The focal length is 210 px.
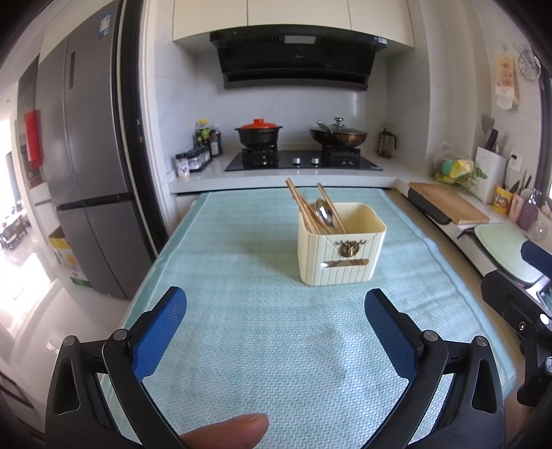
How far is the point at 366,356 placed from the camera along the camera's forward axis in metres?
0.274

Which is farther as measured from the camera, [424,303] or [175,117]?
[175,117]

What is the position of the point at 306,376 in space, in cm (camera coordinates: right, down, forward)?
(4.8, 21.9, 26.0)

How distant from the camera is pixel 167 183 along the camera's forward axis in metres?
0.848

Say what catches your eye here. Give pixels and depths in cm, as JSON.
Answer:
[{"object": "mat", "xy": [276, 338], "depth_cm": 32.2}, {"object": "holder", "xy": [340, 254], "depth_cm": 37.6}]

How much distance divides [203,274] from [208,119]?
1.150m

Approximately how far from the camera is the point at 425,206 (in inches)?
24.64

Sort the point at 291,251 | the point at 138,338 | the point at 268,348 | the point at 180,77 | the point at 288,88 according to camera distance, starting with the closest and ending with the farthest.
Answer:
the point at 138,338, the point at 268,348, the point at 291,251, the point at 180,77, the point at 288,88

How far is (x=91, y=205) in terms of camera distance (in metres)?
0.845

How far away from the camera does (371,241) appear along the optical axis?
0.362m

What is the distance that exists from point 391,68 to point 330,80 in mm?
460

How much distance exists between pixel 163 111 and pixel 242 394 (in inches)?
40.02

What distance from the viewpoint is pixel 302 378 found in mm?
258

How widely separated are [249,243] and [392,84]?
4.464 feet

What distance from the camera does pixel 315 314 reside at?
1.178ft

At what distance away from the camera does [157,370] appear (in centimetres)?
25.4

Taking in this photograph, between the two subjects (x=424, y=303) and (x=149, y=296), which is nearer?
(x=424, y=303)

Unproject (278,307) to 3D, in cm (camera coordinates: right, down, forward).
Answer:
(0.9, 14.7, 38.1)
